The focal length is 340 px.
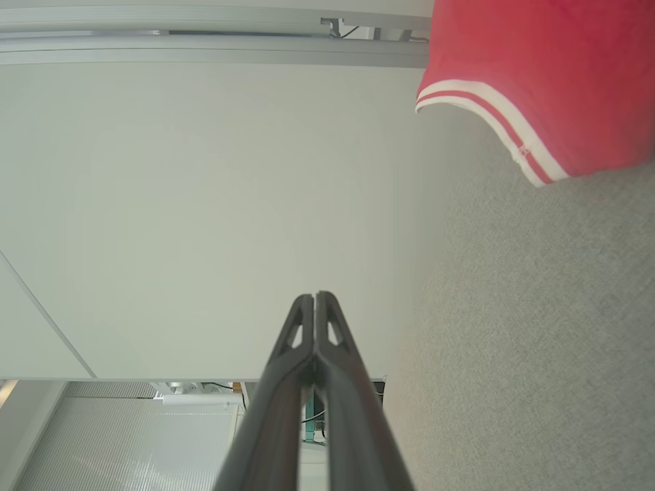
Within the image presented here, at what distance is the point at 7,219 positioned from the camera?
0.68m

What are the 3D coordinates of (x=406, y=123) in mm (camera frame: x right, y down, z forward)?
(137, -215, 615)

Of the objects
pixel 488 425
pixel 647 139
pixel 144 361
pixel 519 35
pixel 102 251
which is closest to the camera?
pixel 647 139

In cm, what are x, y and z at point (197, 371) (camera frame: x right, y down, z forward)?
(-39.5, 38.1, 96.4)

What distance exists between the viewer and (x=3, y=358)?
0.92 m

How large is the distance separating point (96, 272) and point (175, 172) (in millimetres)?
345

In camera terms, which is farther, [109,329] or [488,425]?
[109,329]

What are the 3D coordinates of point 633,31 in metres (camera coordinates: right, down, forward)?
(0.111, -0.078, 0.126)

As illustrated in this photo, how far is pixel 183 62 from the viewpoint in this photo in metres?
0.56

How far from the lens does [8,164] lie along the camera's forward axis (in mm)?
617

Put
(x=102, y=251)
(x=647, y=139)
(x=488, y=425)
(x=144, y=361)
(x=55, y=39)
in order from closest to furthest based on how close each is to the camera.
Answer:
(x=647, y=139) < (x=488, y=425) < (x=55, y=39) < (x=102, y=251) < (x=144, y=361)

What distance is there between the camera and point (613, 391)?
5.98 inches

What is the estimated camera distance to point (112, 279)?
0.77m

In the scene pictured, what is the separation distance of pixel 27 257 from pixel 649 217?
3.351 ft

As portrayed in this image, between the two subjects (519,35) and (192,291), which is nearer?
(519,35)

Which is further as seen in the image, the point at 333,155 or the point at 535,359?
the point at 333,155

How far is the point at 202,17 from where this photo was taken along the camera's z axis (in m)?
0.53

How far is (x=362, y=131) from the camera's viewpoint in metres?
0.62

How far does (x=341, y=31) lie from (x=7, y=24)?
51.9 cm

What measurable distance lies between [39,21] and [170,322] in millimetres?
658

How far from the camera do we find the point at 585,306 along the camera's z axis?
0.17m

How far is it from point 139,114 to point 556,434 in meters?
0.70

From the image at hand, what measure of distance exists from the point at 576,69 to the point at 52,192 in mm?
837
